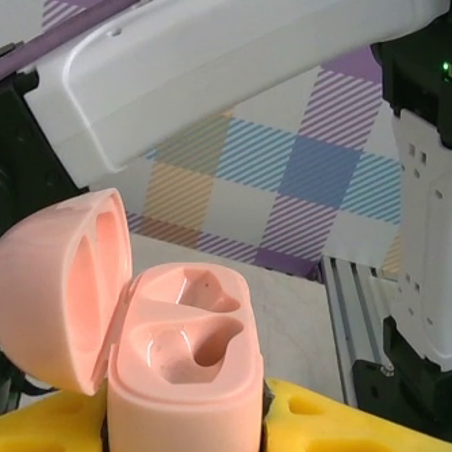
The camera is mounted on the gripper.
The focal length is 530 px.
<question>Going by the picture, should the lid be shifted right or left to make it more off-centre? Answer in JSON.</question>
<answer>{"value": "left"}</answer>
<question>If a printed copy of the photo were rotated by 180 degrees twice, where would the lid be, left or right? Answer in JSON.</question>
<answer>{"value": "left"}</answer>
